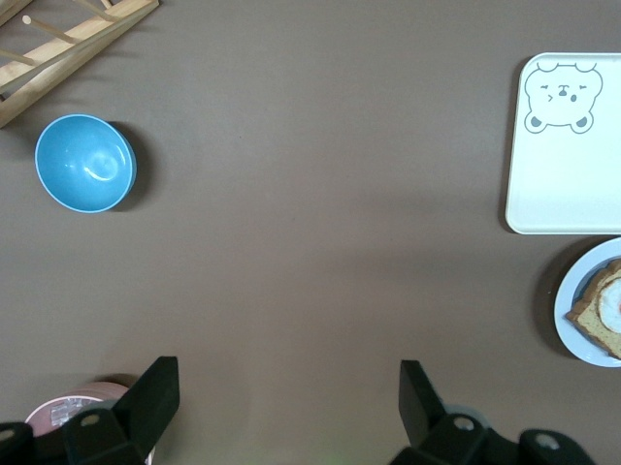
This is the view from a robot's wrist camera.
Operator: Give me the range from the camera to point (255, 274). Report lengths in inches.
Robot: Approximately 23.7 in.
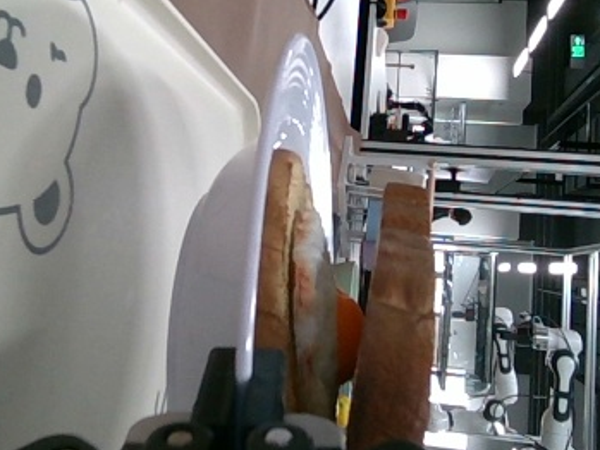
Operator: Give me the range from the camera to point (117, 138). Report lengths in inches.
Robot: Approximately 10.7 in.
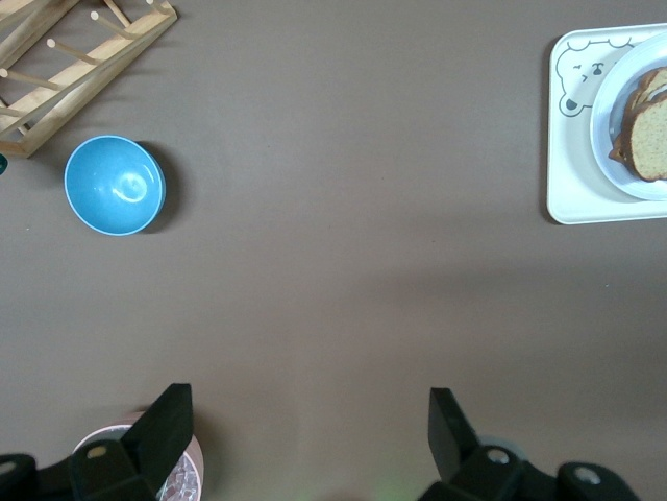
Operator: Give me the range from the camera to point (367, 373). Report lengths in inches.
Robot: Approximately 25.5 in.
